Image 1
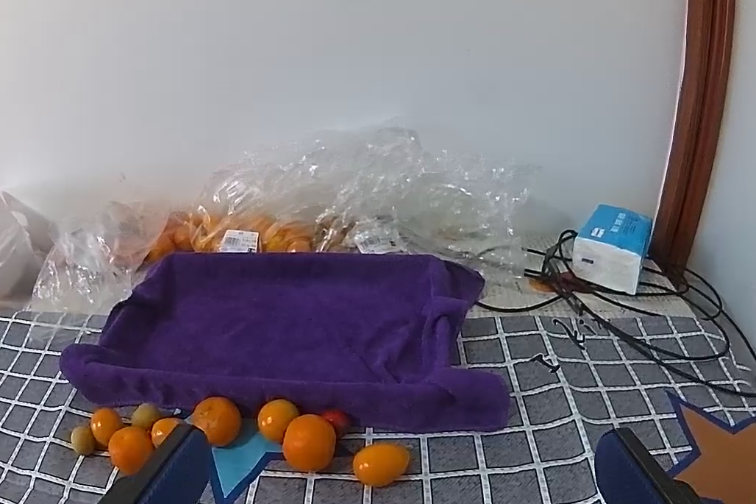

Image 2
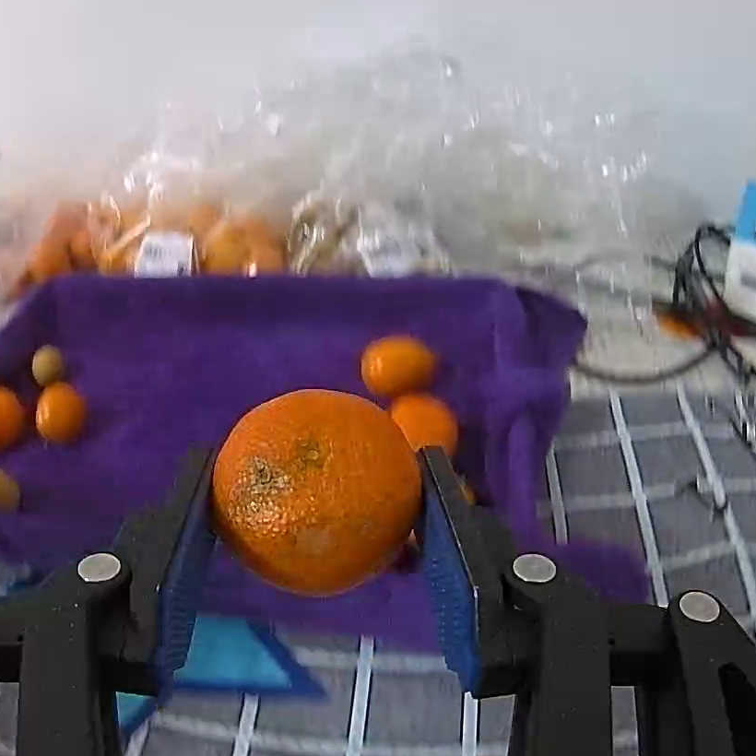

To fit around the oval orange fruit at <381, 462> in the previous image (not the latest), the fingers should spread 40 mm.
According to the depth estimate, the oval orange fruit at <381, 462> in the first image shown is 303 mm from the camera.
